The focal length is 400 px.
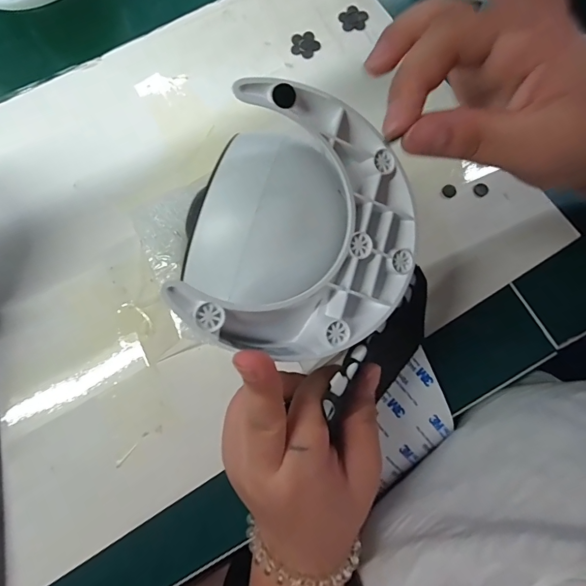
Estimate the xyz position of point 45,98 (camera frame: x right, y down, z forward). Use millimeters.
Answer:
(-216, -170, 319)

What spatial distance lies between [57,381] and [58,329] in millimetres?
36

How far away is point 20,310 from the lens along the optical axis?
0.292 meters

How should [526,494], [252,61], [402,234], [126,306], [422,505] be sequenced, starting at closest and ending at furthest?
[402,234] < [526,494] < [422,505] < [126,306] < [252,61]

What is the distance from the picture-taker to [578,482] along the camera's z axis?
0.214 meters

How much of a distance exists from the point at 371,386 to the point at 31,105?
355mm

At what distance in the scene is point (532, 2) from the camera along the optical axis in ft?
0.407

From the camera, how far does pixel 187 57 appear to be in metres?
0.327

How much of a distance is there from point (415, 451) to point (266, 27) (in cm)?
36.4

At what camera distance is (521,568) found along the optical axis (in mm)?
207

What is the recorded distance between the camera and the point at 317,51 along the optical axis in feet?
1.081

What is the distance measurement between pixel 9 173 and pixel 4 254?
70 millimetres

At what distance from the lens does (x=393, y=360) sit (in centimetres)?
27.0

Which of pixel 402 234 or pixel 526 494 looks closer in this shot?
pixel 402 234

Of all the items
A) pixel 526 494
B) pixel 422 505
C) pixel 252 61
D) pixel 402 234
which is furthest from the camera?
pixel 252 61

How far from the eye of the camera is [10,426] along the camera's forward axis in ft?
0.917

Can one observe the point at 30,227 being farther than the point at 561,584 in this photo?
Yes

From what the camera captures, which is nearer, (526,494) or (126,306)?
(526,494)

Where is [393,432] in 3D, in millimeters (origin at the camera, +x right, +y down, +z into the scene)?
(64, 87, 276)

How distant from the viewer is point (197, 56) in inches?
12.88

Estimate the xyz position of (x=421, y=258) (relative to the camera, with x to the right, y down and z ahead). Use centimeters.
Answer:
(9.8, -2.9, 30.6)

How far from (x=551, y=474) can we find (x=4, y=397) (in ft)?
1.114

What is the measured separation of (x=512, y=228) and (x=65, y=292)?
1.111ft
